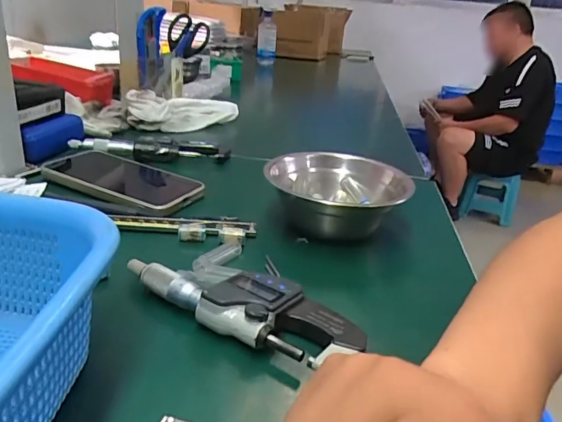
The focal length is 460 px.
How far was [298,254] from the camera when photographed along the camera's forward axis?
37.4 centimetres

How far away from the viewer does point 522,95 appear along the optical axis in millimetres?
1763

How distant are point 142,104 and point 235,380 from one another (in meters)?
0.456

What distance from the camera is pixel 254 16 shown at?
1521 millimetres

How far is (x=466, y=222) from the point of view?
2.116 meters

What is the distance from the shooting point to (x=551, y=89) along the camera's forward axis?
182.2 centimetres

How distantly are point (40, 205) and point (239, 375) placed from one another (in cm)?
14.0

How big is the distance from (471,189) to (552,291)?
6.435ft

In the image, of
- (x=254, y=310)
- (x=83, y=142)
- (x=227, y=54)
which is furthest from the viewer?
(x=227, y=54)

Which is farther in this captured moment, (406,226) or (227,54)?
(227,54)

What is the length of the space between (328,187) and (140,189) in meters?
0.392

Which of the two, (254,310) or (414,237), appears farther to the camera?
(414,237)

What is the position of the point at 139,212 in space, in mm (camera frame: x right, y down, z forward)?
(-120, 1, 387)

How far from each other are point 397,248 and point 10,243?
0.281 m

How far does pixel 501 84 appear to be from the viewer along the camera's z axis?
1995 millimetres

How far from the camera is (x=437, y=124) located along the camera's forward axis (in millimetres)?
2039

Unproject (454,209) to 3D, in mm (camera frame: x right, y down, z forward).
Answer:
(809, -8, 2136)

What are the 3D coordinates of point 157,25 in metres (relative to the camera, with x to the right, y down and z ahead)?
(-0.166, -0.249, 0.614)

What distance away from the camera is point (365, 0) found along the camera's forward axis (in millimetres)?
2127

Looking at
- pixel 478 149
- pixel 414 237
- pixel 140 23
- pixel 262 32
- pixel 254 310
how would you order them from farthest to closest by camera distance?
pixel 478 149
pixel 262 32
pixel 140 23
pixel 414 237
pixel 254 310

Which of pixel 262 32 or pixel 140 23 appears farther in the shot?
pixel 262 32

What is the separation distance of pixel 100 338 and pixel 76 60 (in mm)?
1010

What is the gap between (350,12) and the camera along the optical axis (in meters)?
1.922
